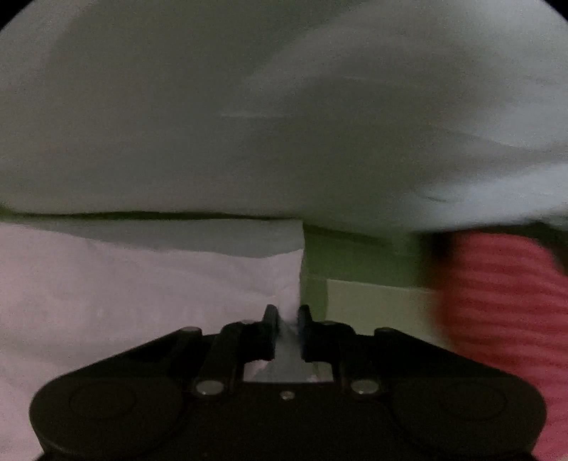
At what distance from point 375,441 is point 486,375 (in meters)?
0.040

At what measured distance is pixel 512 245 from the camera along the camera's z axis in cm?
14.3

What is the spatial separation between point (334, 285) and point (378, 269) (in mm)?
42

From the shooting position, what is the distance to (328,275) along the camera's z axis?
0.179 m

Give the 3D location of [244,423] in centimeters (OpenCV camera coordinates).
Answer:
(-0.9, 3.5, 4.5)

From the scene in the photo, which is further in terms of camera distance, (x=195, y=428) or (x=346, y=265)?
(x=346, y=265)

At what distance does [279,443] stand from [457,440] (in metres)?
0.035

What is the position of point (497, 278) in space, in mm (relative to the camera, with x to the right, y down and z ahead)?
(143, 20, 141)

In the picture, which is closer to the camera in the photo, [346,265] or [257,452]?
[257,452]

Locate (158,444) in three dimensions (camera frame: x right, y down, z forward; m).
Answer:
(-0.025, 0.037, 0.035)

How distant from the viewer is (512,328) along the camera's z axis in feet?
0.385

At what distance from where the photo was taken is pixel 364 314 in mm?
160

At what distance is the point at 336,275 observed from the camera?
0.181 meters

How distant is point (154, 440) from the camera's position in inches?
1.40

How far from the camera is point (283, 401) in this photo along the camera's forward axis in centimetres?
5.2

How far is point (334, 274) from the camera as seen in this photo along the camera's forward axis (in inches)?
7.15

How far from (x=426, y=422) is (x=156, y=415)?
0.056 meters

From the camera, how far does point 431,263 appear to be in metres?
0.202

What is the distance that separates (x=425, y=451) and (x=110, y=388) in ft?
0.231
